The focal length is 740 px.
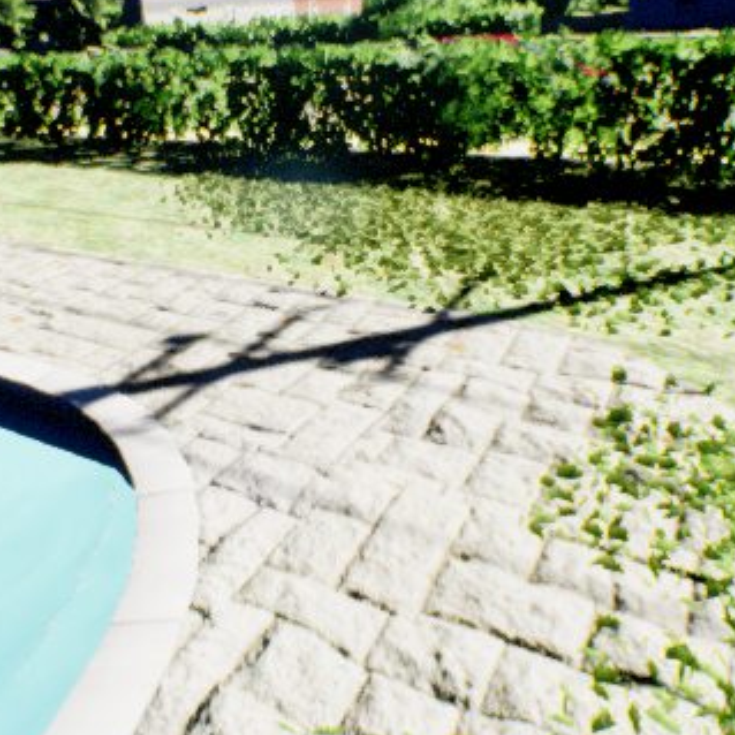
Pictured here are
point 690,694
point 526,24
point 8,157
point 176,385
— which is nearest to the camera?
point 690,694

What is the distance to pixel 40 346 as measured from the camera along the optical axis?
5875 mm

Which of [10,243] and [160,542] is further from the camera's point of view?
[10,243]

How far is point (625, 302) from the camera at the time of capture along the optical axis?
21.5 feet

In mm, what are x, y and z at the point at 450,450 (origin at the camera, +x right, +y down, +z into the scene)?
(466, 478, 4542)

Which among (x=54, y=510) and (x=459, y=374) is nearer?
(x=459, y=374)

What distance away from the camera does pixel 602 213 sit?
895 cm

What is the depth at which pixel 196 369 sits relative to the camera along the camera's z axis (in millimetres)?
5488

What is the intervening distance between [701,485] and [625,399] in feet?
3.25

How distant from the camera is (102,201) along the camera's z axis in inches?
404

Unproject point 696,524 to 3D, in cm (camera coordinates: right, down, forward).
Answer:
(161, 76, 398)

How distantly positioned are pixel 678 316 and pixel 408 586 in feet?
12.6

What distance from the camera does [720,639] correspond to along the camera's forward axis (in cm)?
320

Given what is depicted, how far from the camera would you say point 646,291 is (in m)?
6.59

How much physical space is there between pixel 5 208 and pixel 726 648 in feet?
33.4

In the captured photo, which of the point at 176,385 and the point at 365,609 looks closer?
the point at 365,609

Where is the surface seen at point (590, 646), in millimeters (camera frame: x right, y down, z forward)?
(895, 1134, 3273)

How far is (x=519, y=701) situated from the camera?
302cm

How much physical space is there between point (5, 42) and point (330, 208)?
37.2 metres

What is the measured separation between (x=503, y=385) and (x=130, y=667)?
10.2 ft

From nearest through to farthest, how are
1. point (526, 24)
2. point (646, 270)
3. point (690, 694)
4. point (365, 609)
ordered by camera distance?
point (690, 694), point (365, 609), point (646, 270), point (526, 24)

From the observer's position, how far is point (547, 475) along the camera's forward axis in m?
4.22

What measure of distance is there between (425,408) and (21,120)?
13.3 metres
